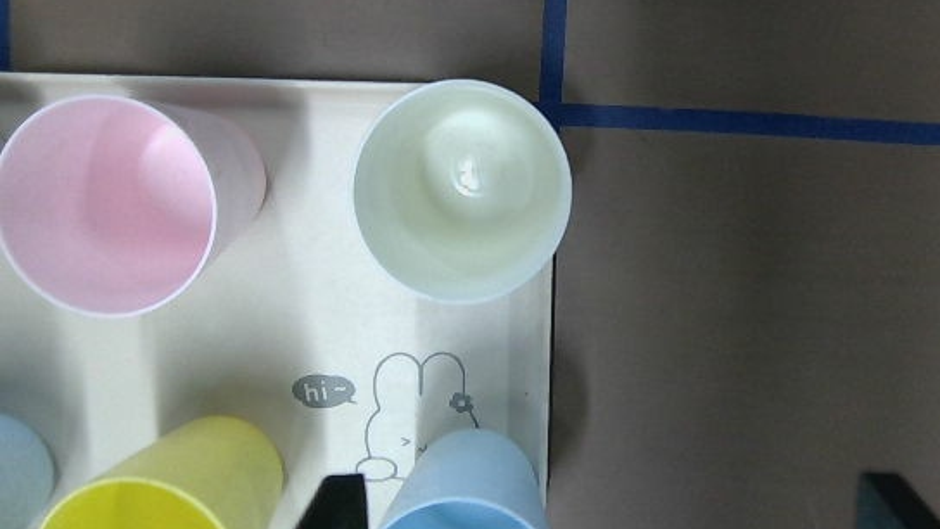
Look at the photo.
### How far must the arm move sideways so the gripper is aligned with the cream tray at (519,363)?
A. left 3.2 cm
B. right 3.2 cm
A

### What's the lateral misalignment of the line-drawn rabbit relative to the jaws?
A. left 8.0 cm
B. right 8.0 cm
A

### How far must I translate sideways so my jaws align with the small grey speech bubble?
A. right 12.3 cm
B. left 12.3 cm
B

### What is the projected distance from the fingertips to the cream tray along the approach direction?
A. 90.8 cm
B. 20.6 cm
C. 43.3 cm
D. 9.8 cm
B

